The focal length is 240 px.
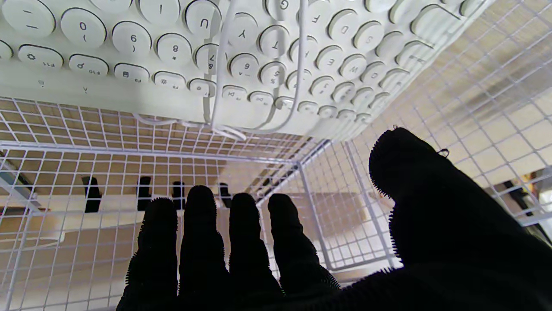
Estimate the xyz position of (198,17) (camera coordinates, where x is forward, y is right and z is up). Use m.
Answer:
(0.109, -0.033, 0.065)

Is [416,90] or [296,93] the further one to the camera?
[416,90]

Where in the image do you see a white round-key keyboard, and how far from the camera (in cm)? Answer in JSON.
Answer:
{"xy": [180, 52], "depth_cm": 12.1}

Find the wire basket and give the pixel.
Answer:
(302, 173)

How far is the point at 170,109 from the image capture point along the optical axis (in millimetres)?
155

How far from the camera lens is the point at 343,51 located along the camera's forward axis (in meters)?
0.138

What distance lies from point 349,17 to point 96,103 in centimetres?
15.0

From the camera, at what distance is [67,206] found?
344 mm

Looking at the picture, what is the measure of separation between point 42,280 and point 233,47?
0.407 m

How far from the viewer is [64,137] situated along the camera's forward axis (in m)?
0.200

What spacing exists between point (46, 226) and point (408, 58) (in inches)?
18.86

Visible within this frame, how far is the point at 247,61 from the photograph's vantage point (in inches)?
5.19

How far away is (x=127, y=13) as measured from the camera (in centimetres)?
10.2

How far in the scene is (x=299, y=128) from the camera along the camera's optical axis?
0.194 metres

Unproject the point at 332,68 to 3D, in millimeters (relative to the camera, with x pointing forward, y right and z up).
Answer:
(146, 40, 54)

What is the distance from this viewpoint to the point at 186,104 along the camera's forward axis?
0.502ft

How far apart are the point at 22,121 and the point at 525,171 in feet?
3.333

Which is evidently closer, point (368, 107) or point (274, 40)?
point (274, 40)

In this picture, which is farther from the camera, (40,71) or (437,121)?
(437,121)
